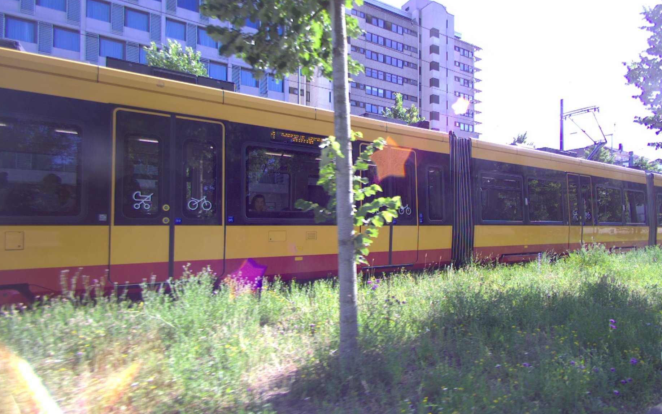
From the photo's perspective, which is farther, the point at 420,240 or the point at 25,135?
the point at 420,240

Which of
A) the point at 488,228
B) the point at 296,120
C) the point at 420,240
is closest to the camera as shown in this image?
the point at 296,120

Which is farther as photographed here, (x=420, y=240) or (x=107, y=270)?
(x=420, y=240)

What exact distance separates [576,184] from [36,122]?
44.1 ft

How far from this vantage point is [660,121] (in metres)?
8.15

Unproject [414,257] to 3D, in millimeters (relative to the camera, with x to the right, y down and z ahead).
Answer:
(1806, 1052, 7650)

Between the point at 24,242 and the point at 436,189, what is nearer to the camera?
the point at 24,242

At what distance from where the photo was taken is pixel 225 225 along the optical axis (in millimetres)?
5641

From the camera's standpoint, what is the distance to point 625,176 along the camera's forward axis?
13.2m

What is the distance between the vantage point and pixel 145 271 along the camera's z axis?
198 inches

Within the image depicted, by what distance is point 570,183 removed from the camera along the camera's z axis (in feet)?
37.5

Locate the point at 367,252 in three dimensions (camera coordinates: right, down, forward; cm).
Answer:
(33, 39, 318)

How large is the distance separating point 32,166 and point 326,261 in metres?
4.42

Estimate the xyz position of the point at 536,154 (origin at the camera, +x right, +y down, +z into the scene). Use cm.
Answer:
(595, -146, 1022)

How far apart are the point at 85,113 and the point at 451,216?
23.3ft

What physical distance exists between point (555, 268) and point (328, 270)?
5519 mm

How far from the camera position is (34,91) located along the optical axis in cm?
455

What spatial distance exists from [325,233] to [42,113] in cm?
436

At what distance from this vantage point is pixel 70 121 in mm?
4618

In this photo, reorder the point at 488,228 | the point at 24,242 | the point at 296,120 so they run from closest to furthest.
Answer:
1. the point at 24,242
2. the point at 296,120
3. the point at 488,228

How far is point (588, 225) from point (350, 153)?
11932 mm

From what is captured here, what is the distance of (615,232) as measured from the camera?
12.6 metres

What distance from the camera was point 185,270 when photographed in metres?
5.20
